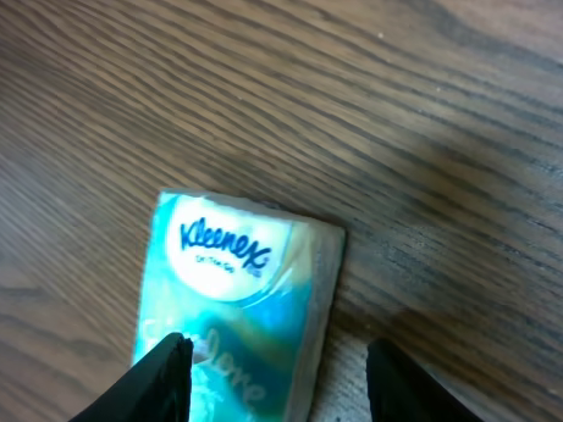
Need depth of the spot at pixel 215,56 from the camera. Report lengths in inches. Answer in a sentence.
In camera coordinates, the spot at pixel 215,56 has a depth of 5.4 in.
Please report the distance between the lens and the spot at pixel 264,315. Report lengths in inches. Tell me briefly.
The depth of the spot at pixel 264,315 is 3.9 in.
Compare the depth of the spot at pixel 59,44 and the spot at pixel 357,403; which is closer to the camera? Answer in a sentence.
Between the spot at pixel 59,44 and the spot at pixel 357,403, the one that comes first in depth is the spot at pixel 357,403.
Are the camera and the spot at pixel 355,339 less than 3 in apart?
no
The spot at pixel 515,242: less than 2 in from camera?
no
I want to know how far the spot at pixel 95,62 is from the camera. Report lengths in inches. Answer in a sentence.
The camera is separated from the spot at pixel 95,62 by 6.3 in.
